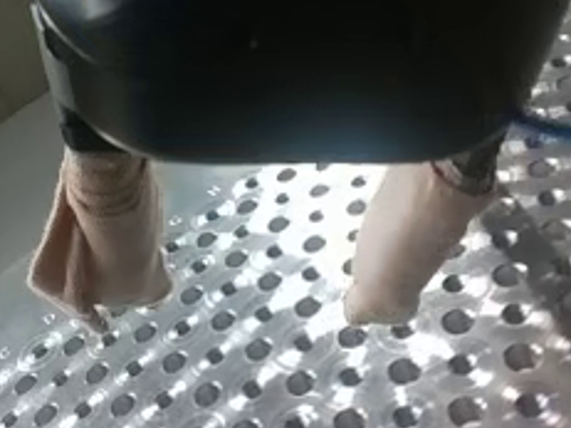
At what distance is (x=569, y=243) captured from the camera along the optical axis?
20.9cm

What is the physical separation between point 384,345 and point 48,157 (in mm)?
1930

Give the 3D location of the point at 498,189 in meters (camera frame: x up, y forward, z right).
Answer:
(0.007, 0.236, 0.064)

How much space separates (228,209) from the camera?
279 millimetres

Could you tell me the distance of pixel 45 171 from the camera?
1940 millimetres

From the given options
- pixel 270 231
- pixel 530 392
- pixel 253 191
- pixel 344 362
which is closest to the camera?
pixel 530 392

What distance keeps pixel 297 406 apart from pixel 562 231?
0.09 metres

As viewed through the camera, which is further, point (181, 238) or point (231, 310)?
point (181, 238)

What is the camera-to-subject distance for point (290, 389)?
0.20 metres

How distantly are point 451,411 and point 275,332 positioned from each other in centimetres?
5.9

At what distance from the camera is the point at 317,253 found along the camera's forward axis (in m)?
0.24

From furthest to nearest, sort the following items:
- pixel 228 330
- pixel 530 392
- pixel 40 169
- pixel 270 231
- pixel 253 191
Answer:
pixel 40 169 > pixel 253 191 > pixel 270 231 > pixel 228 330 > pixel 530 392

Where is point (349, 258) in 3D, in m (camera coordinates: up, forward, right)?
(-0.014, 0.235, 0.020)

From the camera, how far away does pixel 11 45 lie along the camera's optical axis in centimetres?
231.5

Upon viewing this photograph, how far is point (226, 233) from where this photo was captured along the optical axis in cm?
26.8

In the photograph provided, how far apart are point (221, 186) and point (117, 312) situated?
6.8 centimetres

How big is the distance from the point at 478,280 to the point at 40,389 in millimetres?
141

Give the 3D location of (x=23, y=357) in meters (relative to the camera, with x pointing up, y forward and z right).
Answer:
(-0.050, 0.254, -0.091)

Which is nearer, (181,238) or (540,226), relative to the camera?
(540,226)

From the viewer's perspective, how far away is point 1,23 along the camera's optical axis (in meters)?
2.28

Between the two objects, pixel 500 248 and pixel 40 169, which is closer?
pixel 500 248

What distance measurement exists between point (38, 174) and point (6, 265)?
37.2 cm

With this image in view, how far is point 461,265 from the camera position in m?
0.22
